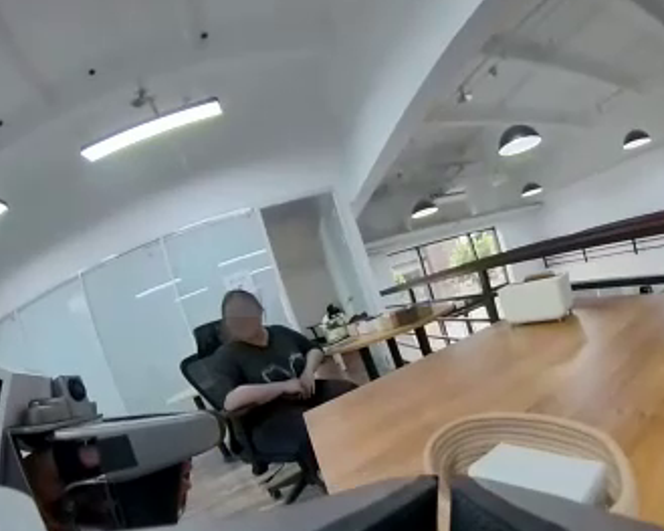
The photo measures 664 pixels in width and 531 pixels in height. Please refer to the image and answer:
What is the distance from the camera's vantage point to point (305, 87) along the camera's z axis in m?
3.67

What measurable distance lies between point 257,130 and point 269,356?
3145mm

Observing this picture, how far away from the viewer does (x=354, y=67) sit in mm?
2853

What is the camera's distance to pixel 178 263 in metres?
3.65

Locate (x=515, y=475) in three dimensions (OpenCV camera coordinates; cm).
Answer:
(12.6, 15.4, 16.0)

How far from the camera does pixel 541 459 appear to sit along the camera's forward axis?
0.534 ft

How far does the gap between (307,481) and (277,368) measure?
68.3 cm

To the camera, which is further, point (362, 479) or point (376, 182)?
point (376, 182)

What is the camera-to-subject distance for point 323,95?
3859mm

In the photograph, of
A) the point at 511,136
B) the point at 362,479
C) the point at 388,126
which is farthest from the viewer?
the point at 511,136

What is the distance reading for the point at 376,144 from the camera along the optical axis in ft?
9.21

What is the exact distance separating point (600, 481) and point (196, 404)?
3.38m

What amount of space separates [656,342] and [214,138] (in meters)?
4.34

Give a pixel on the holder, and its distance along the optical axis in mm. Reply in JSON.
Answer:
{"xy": [582, 435], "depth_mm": 168}

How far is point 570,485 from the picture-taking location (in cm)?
12.4

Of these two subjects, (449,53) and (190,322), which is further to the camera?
(190,322)

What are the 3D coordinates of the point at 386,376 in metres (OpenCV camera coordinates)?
(0.150, 0.328, 0.862)

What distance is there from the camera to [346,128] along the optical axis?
11.696 feet
